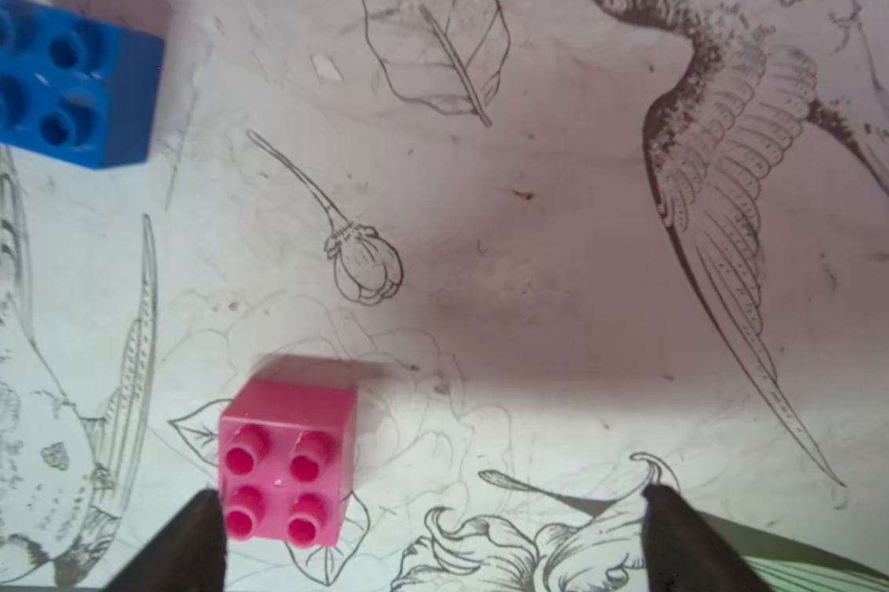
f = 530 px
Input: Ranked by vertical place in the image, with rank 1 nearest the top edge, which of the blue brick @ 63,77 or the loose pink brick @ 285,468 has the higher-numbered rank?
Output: The loose pink brick
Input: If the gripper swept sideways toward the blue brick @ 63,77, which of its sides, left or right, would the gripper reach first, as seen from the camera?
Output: Right
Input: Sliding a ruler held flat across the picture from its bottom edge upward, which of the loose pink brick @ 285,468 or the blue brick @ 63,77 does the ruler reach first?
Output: The loose pink brick
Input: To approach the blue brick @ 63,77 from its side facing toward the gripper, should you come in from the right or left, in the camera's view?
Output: Right
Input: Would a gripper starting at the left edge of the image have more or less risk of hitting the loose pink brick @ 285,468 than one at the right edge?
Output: More
